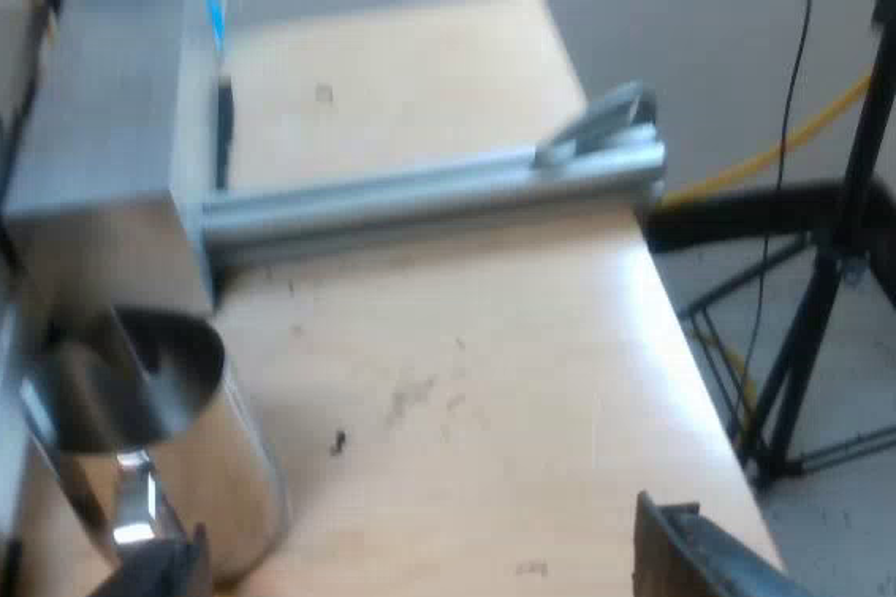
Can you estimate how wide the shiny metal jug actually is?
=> The width of the shiny metal jug is 0.068 m.
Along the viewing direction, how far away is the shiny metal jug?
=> Seen from the camera, the shiny metal jug lies at a depth of 0.317 m.
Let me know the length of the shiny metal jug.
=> The overall length of the shiny metal jug works out to 0.112 m.
